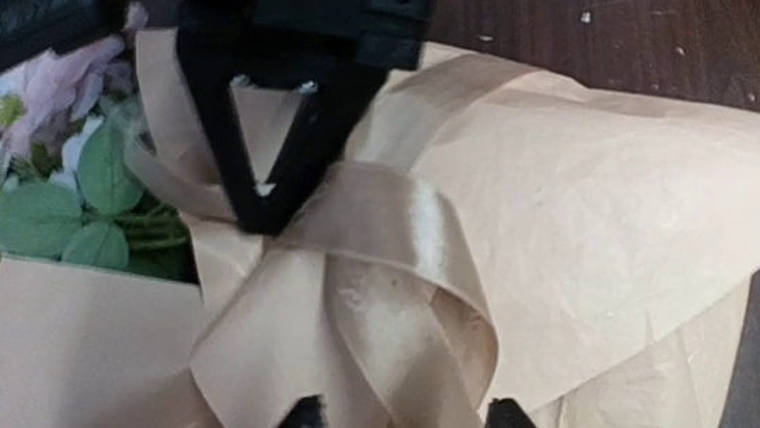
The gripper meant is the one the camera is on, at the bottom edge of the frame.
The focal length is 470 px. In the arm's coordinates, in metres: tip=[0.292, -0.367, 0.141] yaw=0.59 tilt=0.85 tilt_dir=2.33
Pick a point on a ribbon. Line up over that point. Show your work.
Ribbon: at (377, 233)
Going straight down, the gripper lands at: (427, 410)
Offset right in the image ≈ -0.009 m
Offset up in the image ≈ 0.046 m
Image right, in the arm's axes = (cos(yaw), sin(yaw)) = (cos(0.59), sin(0.59)) = (0.831, 0.556)
Image up, in the arm's axes = (-sin(yaw), cos(yaw)) = (-0.556, 0.831)
Move = offset right * image right + offset up * image up = -0.009 * (0.831, 0.556) + 0.046 * (-0.556, 0.831) = (-0.033, 0.033) m
New position = tip + move = (0.292, -0.367) + (-0.033, 0.033) = (0.259, -0.334) m
Distance to move = sqrt((-0.033)^2 + 0.033^2) = 0.047 m
Already lined up (within 0.02 m)? 0.047 >= 0.02, so no
